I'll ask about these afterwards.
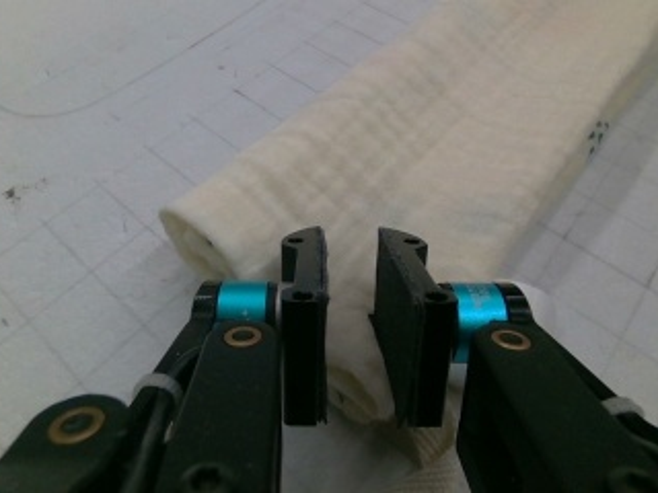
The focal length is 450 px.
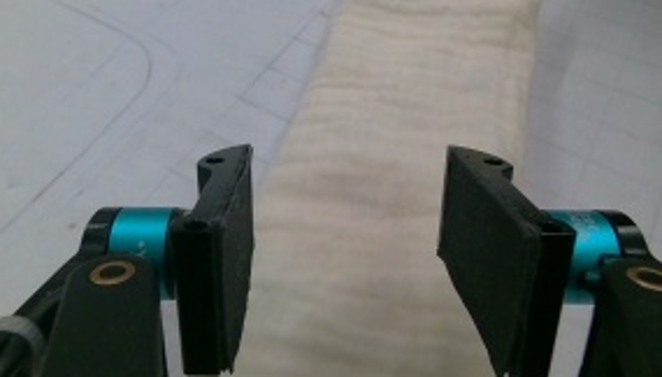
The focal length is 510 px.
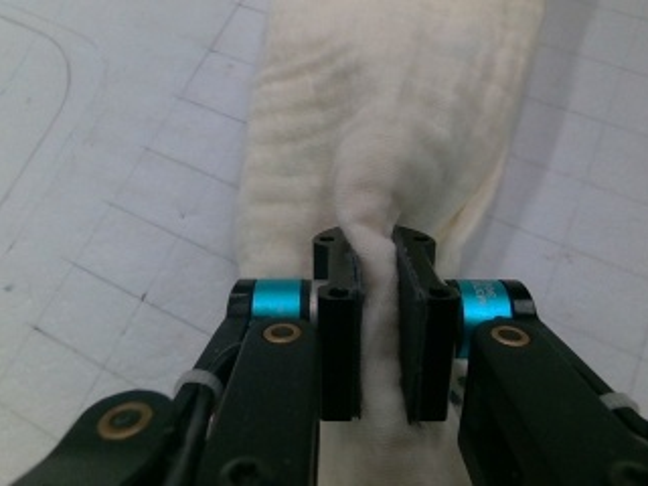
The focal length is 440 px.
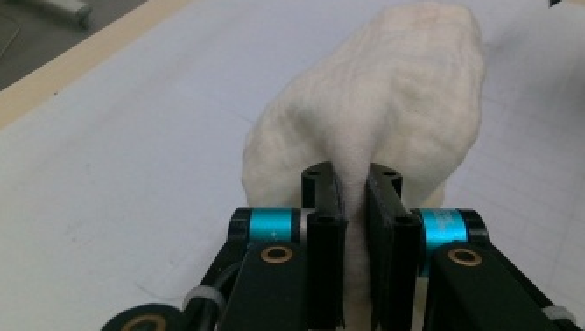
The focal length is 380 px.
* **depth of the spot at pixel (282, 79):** 34 cm
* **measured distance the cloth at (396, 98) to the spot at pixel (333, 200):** 5 cm
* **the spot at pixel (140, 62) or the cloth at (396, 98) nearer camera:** the cloth at (396, 98)
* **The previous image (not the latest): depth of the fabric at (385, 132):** 10 cm
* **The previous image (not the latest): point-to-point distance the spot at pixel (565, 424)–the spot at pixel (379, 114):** 7 cm
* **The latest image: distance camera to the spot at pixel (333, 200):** 9 cm
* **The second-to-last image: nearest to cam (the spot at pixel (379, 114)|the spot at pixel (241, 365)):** the spot at pixel (241, 365)
